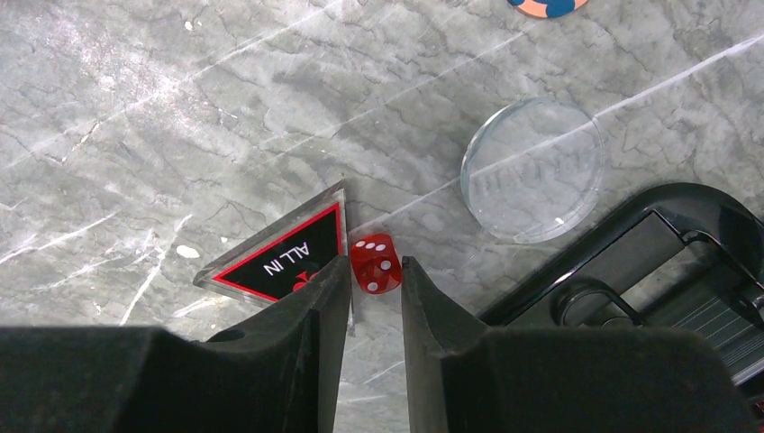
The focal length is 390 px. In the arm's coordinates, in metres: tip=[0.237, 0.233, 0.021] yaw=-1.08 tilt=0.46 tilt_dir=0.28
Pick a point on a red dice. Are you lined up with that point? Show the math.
Red dice: pixel (375, 262)
Spot straight below the gripper: (372, 252)
Offset right in the picture: about 0.001 m
Offset up in the picture: about -0.004 m
Picture right, in the arm's axes = (cos(yaw), sin(yaw)) = (cos(-1.08), sin(-1.08)) = (0.471, -0.882)
Picture up, in the arm's axes = (-sin(yaw), cos(yaw)) = (0.882, 0.471)
Move = offset right * picture right + offset up * picture up = 0.001 * (0.471, -0.882) + (-0.004) * (0.882, 0.471) = (-0.003, -0.003) m
Target = tip + move = (0.237, 0.233) + (-0.003, -0.003) = (0.234, 0.230) m
Distance to move = sqrt((-0.003)^2 + (-0.003)^2) = 0.004 m
Lined up (within 0.02 m)? 0.004 < 0.02, so yes
